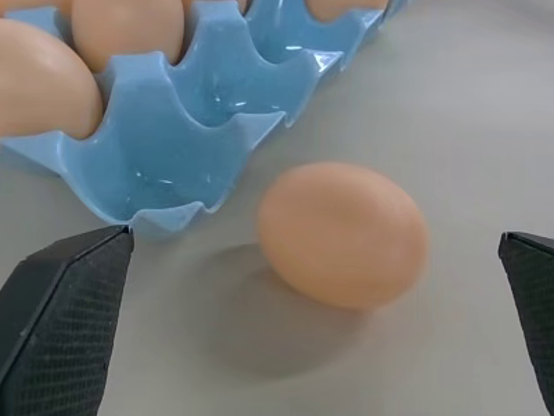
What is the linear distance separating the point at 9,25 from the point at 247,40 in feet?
0.262

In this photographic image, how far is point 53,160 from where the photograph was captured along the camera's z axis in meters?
0.142

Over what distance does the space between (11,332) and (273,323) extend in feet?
0.298

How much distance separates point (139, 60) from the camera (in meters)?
0.171

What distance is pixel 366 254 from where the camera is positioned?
0.453ft

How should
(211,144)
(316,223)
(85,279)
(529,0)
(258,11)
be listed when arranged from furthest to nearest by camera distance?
(529,0) > (258,11) > (211,144) > (316,223) > (85,279)

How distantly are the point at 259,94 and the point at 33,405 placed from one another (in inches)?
6.12

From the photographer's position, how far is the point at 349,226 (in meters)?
0.139

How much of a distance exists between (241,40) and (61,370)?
0.504ft

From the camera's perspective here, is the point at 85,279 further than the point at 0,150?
No

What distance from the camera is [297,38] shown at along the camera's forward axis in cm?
22.8

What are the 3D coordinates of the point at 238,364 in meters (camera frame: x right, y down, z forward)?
(-0.010, 0.039, 0.137)

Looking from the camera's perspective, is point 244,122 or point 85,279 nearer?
point 85,279

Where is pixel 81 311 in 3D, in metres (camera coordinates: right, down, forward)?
(-0.027, 0.014, 0.075)

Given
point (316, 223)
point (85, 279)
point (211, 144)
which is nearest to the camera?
point (85, 279)

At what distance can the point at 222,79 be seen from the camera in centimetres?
19.8

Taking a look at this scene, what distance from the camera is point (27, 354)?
6.1 cm

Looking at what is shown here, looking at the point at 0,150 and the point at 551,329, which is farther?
the point at 0,150

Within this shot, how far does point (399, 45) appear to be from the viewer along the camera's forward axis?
0.889 ft

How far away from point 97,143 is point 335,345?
0.089m

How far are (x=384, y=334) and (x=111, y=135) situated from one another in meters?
0.098

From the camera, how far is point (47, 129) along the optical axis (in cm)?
15.3

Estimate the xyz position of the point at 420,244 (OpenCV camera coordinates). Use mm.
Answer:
(37, 10, 142)
